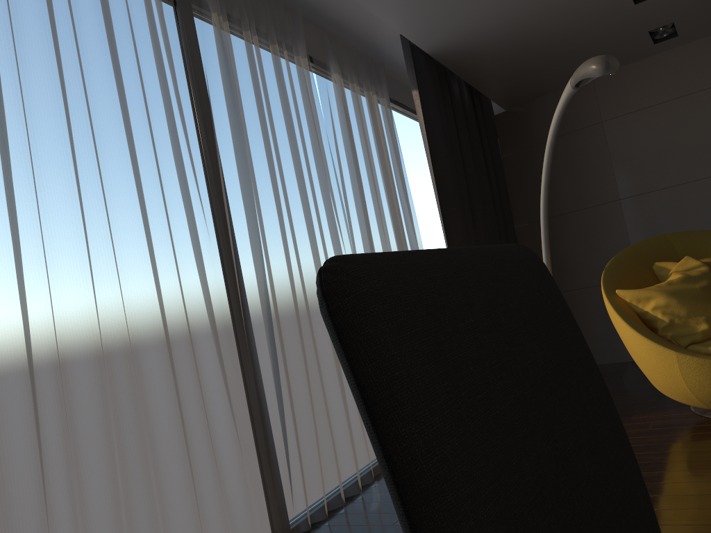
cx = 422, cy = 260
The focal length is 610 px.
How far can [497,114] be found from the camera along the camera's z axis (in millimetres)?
6148

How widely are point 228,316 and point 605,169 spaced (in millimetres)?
3828

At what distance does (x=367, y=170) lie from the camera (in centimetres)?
398

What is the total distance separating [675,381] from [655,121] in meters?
2.87

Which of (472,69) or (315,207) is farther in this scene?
(472,69)

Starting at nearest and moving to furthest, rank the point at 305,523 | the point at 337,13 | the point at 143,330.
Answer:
the point at 143,330, the point at 305,523, the point at 337,13

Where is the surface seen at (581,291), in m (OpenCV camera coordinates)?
(1.44, 0.28, 5.54)

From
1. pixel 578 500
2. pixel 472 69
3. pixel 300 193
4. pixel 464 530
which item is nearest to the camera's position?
pixel 464 530

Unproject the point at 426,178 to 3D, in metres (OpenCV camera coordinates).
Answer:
(0.03, -0.71, 5.24)

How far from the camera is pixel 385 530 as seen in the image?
8.37ft

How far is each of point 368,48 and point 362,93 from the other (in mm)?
324

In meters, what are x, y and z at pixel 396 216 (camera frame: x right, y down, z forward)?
(-0.18, -0.30, 4.20)

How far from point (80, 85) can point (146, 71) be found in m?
0.36

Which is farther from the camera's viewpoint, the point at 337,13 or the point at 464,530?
the point at 337,13

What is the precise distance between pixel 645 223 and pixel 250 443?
3.88 meters

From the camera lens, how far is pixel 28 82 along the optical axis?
1959mm

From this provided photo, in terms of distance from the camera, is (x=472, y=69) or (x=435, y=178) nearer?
(x=435, y=178)

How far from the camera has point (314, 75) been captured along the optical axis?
3.85 metres

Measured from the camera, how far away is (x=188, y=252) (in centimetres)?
238

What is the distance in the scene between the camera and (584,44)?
4.51m

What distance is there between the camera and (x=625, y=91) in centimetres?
520

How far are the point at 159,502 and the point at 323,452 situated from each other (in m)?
0.98

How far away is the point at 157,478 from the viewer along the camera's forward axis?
6.85ft
